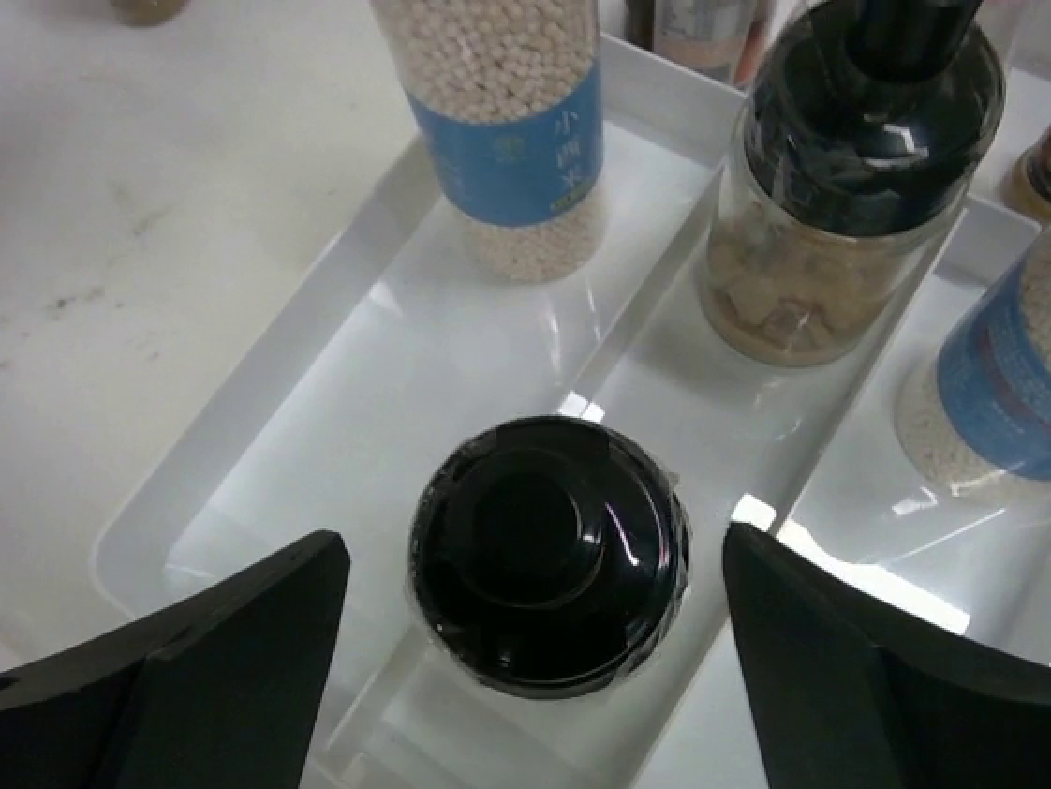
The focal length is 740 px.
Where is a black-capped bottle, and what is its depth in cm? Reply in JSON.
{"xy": [546, 555], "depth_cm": 11.0}
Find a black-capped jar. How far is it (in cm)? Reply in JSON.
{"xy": [855, 171], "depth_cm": 16.8}
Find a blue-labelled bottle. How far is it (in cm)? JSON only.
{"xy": [508, 124], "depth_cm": 20.2}
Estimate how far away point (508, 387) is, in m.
0.276
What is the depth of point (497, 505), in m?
0.113
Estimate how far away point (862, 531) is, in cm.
24.9
